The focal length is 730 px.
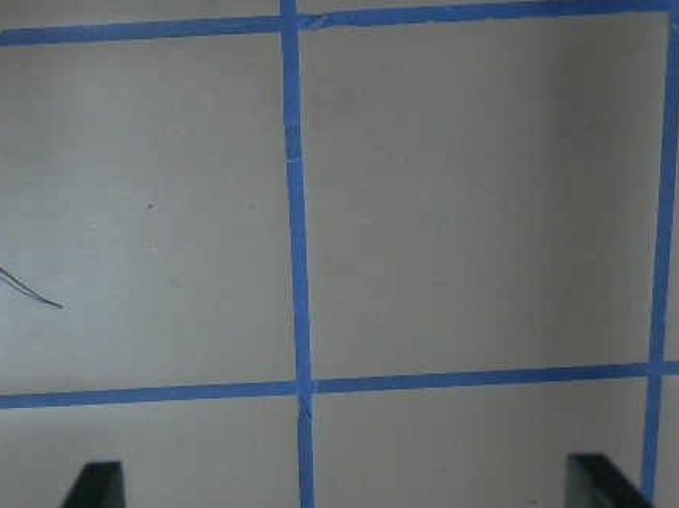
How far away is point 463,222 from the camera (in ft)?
1.580

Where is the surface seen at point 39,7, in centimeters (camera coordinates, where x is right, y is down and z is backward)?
(-18.2, -15.0, -42.4)

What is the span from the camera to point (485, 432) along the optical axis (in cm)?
52.2

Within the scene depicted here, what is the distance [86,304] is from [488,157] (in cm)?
28.0

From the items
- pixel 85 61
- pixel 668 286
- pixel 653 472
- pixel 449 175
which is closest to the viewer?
pixel 85 61

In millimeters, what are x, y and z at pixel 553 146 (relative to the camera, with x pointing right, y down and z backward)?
(136, -69, -473)

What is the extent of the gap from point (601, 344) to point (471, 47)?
0.722ft

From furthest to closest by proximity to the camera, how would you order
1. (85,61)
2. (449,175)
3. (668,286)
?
(668,286) > (449,175) > (85,61)

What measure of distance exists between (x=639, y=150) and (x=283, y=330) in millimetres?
258

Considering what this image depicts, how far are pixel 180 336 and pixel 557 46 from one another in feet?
1.005

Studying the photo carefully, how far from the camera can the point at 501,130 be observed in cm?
46.8

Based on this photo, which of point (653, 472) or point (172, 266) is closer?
point (172, 266)

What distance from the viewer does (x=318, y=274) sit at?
48.3cm

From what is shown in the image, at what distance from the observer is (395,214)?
1.564 ft

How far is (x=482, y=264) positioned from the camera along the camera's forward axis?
49.0cm

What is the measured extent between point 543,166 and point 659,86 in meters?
0.086

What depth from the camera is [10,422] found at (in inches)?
19.40

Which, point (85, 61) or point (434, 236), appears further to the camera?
point (434, 236)

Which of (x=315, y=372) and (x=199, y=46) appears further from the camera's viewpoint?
(x=315, y=372)

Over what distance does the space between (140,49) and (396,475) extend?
33.8cm

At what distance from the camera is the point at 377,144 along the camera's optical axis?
1.521 ft

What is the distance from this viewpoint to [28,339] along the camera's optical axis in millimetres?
479

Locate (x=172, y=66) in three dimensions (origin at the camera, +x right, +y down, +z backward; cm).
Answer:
(-10.3, -11.6, -44.0)
